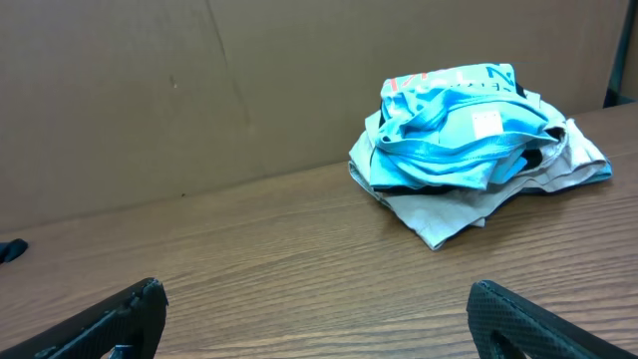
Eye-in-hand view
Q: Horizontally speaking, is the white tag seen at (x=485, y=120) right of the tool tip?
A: yes
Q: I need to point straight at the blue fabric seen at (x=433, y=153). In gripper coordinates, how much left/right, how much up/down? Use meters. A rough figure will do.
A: right: 0.12, then down: 0.05
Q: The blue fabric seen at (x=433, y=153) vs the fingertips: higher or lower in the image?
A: higher
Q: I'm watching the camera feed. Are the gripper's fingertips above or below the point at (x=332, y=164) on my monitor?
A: below
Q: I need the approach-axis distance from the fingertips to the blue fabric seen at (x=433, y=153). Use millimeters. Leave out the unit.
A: 253
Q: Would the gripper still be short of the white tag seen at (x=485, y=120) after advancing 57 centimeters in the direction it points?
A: no
